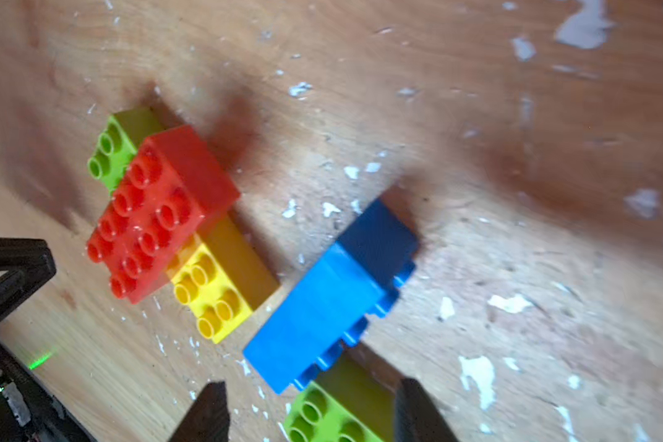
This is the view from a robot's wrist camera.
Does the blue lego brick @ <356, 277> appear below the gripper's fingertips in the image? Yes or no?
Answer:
no
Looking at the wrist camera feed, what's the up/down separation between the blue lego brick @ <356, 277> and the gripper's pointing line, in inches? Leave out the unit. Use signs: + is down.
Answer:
-0.4
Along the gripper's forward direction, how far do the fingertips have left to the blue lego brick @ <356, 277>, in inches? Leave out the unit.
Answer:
1.1
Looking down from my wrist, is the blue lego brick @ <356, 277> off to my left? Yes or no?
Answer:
no
